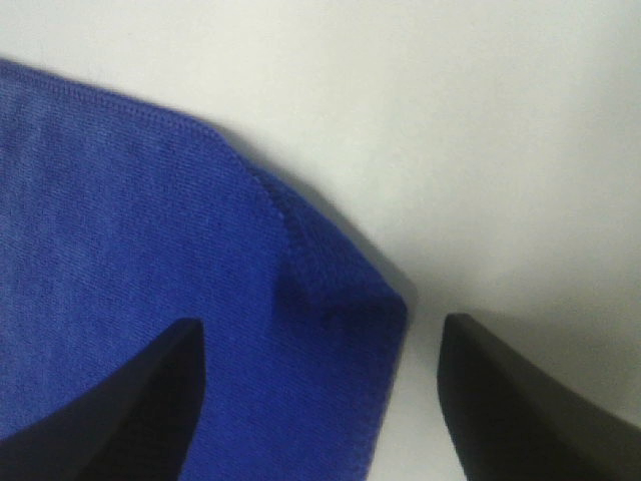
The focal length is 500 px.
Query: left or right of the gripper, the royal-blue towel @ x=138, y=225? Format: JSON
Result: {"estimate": "left"}
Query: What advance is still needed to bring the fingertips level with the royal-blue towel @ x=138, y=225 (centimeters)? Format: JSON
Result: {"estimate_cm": 5.6}
